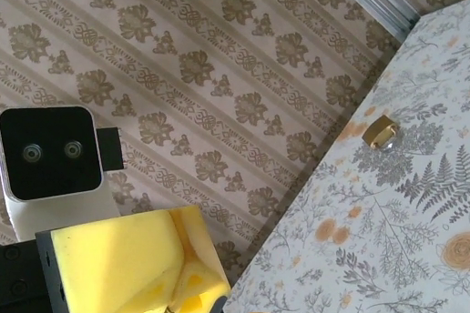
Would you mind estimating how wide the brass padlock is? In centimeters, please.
around 4.6 cm
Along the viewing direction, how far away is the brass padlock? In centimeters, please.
around 53.0 cm
